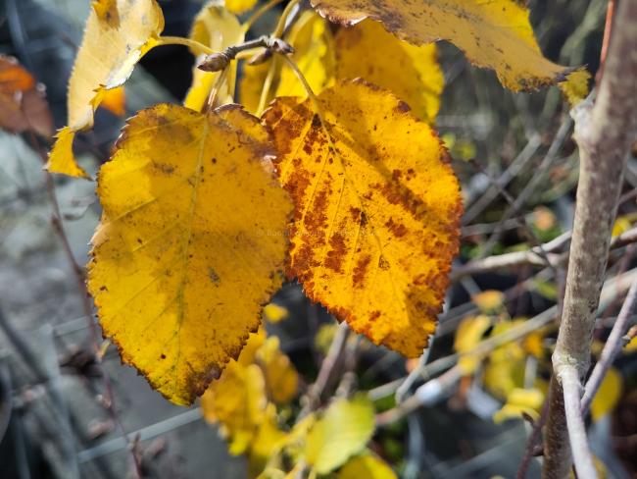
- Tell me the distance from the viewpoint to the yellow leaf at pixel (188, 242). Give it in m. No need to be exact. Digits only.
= 0.19
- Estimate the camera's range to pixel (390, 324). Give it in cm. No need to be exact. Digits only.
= 20
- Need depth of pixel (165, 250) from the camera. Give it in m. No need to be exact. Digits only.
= 0.19
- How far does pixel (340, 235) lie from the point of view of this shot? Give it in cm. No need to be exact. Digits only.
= 20
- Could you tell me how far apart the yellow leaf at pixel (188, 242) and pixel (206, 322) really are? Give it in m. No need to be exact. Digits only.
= 0.02
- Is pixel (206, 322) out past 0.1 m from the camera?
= yes
